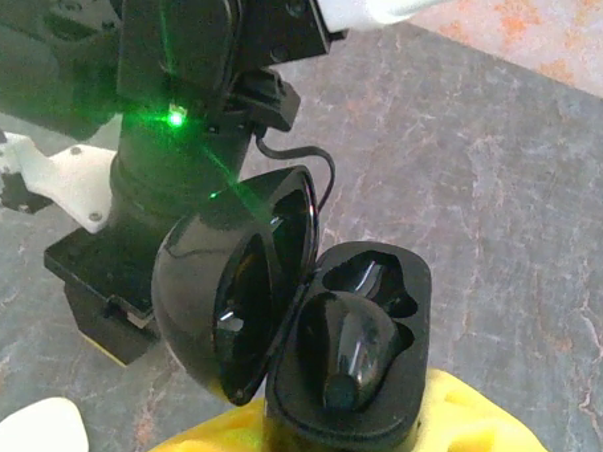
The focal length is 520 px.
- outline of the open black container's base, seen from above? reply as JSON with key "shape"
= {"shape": "rounded rectangle"}
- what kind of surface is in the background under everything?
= grey, stone-look surface
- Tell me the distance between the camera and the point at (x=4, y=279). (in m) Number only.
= 0.382
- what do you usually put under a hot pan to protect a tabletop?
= a trivet
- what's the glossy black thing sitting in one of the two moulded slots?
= an earbud
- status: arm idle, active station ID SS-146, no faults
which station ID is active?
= SS-146
